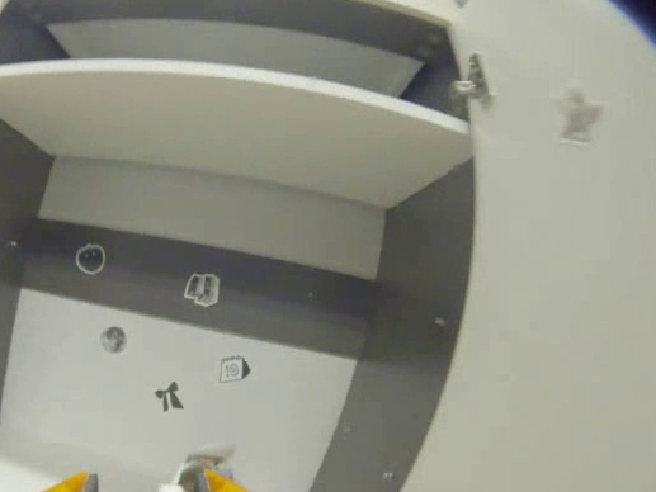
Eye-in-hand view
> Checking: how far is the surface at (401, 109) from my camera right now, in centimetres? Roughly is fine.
The camera is 34 centimetres from the surface at (401, 109).
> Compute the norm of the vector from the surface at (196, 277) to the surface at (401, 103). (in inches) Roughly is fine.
Straight line: 14 inches.
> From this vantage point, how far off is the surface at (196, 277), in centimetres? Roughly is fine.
About 52 centimetres.
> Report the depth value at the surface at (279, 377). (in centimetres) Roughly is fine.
Roughly 51 centimetres from the viewpoint.
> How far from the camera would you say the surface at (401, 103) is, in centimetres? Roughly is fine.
Around 34 centimetres.
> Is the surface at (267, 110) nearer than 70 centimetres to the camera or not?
yes
